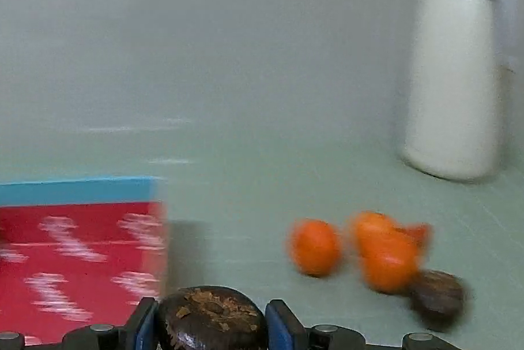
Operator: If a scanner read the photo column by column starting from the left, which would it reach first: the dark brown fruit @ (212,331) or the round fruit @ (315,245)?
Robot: the dark brown fruit
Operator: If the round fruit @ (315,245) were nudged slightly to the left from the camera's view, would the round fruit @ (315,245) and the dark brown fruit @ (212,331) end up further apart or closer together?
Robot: closer together
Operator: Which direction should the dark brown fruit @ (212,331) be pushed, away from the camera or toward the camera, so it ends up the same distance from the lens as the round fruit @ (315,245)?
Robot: away from the camera
